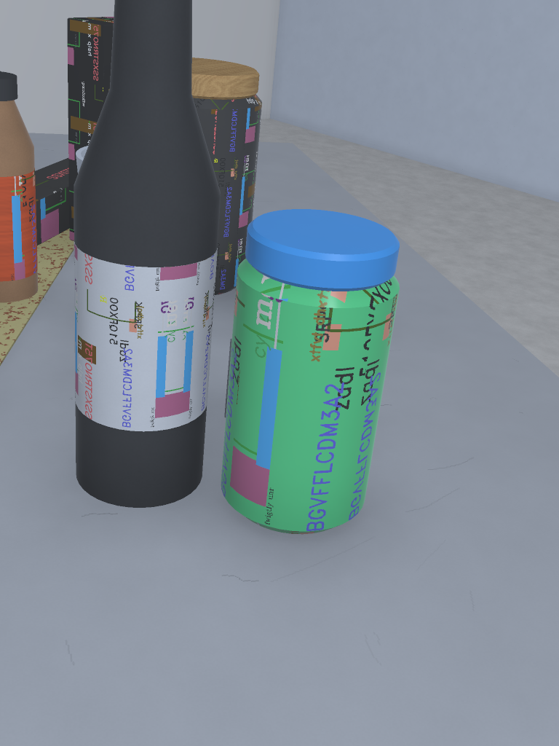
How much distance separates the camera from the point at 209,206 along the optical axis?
35.8 cm

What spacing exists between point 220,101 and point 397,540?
320 millimetres

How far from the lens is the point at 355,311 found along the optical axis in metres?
0.35

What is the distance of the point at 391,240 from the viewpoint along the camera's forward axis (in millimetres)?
361

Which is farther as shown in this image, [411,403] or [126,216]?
[411,403]

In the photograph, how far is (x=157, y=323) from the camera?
14.38 inches

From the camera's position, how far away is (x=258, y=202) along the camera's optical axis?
86.9 cm

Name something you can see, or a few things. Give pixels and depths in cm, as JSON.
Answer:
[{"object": "jar", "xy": [307, 367], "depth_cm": 35.5}]

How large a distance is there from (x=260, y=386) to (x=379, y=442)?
131 mm

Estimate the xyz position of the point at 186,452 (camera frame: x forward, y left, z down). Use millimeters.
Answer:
(404, 42, 36)

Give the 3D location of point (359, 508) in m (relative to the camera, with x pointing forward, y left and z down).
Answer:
(0.407, -0.037, 0.062)

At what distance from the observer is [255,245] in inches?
13.84

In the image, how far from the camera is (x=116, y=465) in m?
0.40

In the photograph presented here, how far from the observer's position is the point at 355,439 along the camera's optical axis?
37.8cm

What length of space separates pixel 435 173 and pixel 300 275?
363.3 centimetres

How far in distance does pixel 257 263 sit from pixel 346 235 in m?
0.04

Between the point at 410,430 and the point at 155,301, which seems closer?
the point at 155,301

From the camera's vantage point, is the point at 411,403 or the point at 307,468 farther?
the point at 411,403
